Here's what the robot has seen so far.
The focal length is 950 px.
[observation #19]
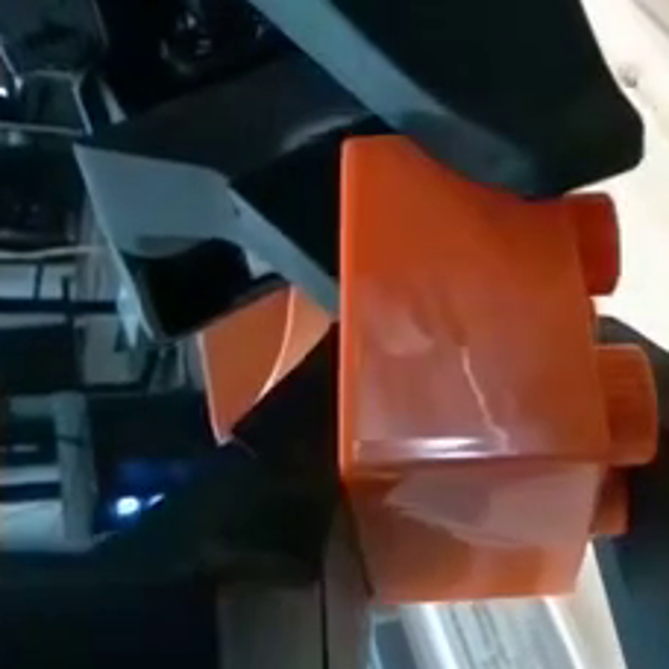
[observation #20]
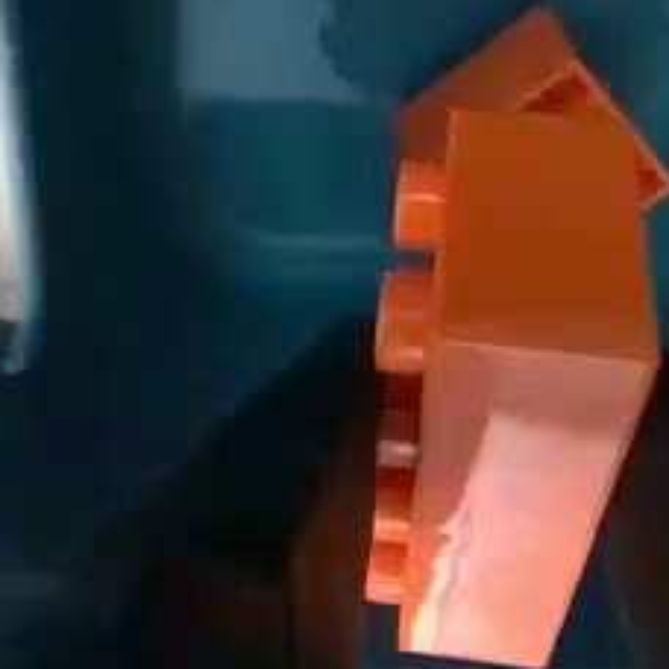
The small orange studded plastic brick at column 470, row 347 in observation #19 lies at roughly 78 mm from the camera.
